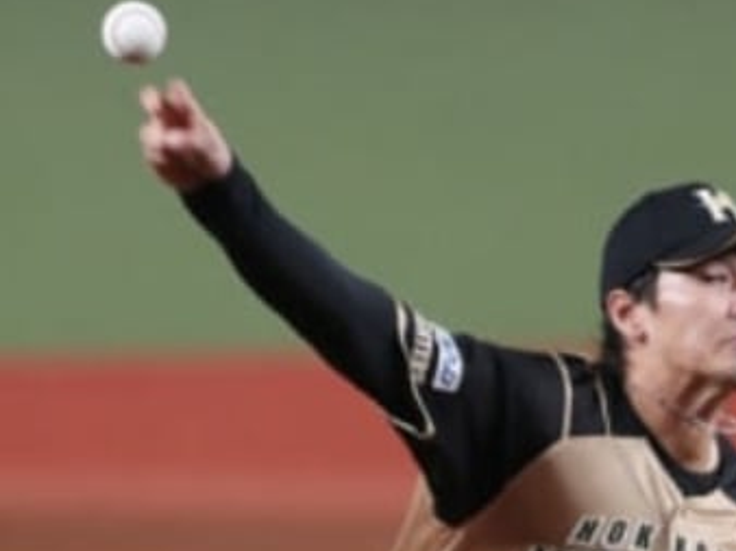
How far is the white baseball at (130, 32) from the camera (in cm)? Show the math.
Opposite edges: (100, 32), (168, 32)
Physical span: about 8.3 cm
Apparent span = 168 - 100 = 68 px
Focal length: about 14300 px
Distance = focal length * physical span / apparent span = 14300 * 8.3 / 68 = 1745.4 cm
